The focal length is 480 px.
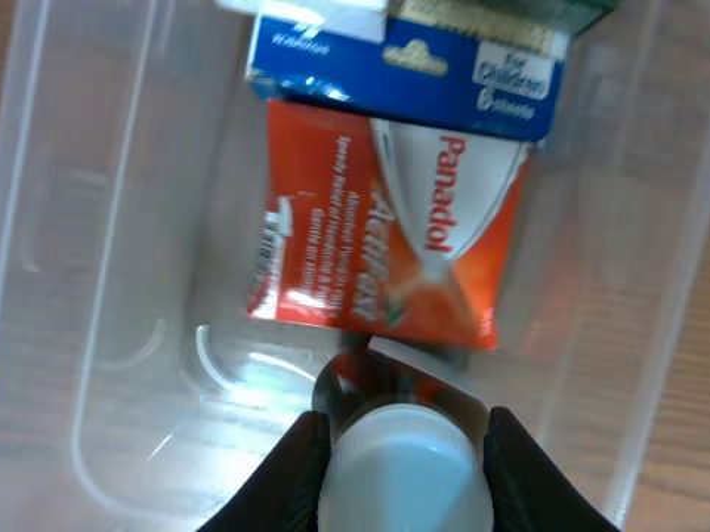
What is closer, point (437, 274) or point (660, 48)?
point (437, 274)

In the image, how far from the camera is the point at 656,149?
7.33 inches

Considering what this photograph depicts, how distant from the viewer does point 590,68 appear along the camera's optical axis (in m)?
0.183

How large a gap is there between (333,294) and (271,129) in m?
0.052

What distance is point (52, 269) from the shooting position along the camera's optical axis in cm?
18.5

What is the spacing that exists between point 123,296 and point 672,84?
0.231 metres

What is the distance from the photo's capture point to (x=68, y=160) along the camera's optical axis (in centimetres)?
18.1

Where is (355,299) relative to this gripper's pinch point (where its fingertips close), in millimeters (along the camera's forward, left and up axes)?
(51, 6, 24)

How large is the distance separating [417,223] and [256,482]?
9.4 cm

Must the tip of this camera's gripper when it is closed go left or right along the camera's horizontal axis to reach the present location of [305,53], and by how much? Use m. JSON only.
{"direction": "left", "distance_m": 0.021}

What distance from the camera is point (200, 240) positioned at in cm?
18.5

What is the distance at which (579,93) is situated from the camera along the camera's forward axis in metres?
0.184

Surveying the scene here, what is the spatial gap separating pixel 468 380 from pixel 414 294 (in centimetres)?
6.6

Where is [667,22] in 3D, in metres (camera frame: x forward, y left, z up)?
(0.181, -0.125, 0.097)

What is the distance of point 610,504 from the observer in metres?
0.201

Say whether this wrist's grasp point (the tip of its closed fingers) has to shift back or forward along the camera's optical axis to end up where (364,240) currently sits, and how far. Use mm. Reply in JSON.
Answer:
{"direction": "forward", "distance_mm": 49}

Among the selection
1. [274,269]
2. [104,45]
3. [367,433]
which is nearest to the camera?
[367,433]

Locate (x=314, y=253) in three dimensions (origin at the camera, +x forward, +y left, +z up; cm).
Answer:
(14.4, 1.2, 0.4)

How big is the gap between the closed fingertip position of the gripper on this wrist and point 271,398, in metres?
0.107

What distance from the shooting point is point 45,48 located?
0.177 meters

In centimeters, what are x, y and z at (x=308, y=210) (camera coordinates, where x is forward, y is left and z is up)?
(14.3, 1.3, 1.6)

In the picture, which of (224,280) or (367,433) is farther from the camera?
(224,280)

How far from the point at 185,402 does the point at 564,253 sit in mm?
162

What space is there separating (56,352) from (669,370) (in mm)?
248

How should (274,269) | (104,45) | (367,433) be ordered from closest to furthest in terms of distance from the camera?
1. (367,433)
2. (274,269)
3. (104,45)

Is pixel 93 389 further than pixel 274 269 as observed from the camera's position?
Yes

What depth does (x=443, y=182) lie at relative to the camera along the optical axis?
5.75 inches
